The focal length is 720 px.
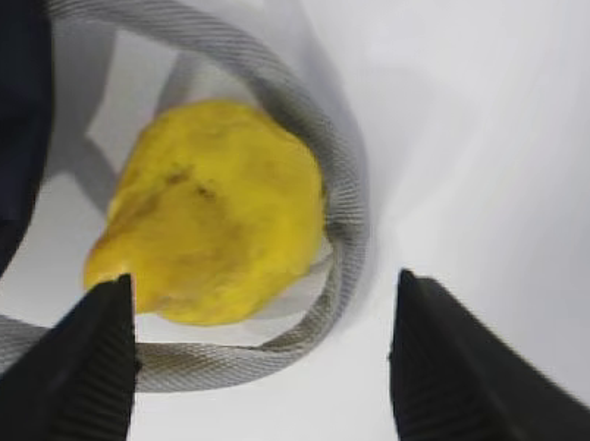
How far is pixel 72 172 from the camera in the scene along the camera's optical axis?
28.0 centimetres

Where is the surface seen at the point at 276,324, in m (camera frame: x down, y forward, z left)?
(0.040, 0.277, 0.007)

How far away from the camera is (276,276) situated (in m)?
0.227

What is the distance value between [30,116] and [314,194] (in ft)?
0.325

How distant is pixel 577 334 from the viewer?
0.266 metres

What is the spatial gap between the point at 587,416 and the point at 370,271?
0.625 ft

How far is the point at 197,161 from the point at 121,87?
0.071 metres

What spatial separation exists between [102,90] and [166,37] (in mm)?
33

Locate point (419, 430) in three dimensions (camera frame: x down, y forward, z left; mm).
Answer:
(30, 108, -18)

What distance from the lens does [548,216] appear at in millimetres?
263

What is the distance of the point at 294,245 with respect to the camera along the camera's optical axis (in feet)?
0.749

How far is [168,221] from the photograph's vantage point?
0.212 m

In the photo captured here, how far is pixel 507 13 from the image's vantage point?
260mm

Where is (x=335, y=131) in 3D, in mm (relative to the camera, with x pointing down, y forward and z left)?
(-33, 267, -15)

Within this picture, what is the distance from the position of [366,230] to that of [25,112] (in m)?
0.128

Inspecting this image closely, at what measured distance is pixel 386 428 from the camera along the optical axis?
277 millimetres

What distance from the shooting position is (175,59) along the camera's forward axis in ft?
0.898

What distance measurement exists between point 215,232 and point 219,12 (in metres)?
0.100
